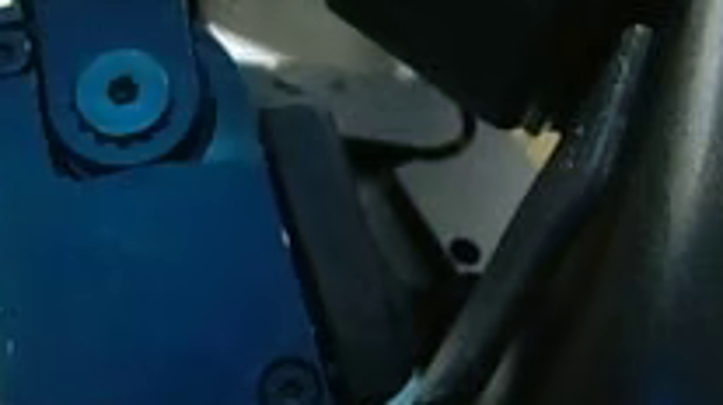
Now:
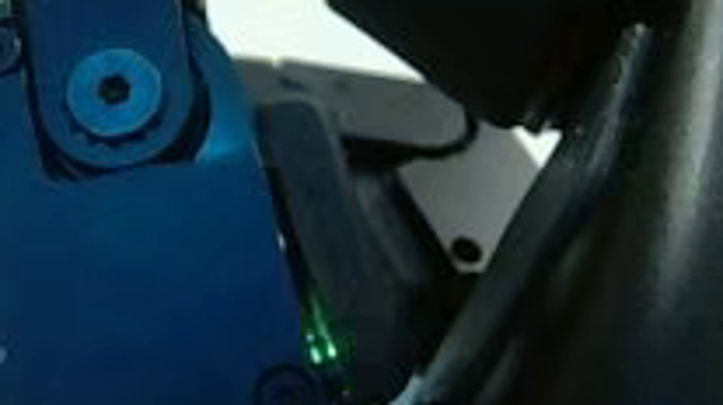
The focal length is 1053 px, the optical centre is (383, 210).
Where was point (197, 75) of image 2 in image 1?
on the gripper
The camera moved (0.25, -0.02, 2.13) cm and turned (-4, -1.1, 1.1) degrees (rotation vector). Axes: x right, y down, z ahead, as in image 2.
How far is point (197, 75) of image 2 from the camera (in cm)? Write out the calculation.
Same point in image 1: it moves with the camera, so can't triangulate
Depth by eye ≈ 7.5 cm
